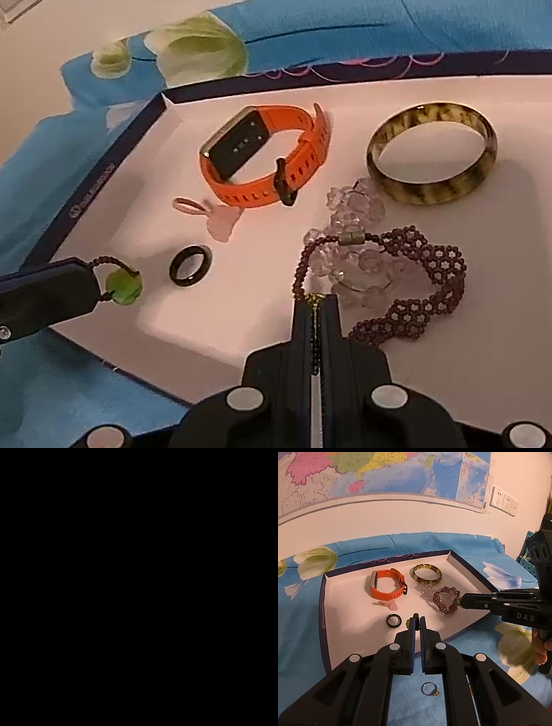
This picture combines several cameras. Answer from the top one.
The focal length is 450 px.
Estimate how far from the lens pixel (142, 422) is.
About 171 mm.
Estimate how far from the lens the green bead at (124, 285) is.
About 167 mm.
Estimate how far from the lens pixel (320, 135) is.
About 223 mm.
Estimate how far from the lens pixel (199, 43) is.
About 373 mm.
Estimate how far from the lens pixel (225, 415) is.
About 76 mm.
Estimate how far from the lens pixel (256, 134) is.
About 252 mm.
